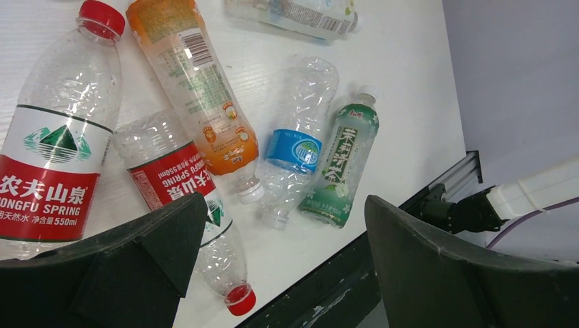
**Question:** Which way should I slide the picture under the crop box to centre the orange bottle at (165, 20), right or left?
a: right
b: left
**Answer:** a

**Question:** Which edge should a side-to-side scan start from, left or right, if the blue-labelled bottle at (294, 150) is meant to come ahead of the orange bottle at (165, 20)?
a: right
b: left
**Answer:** a

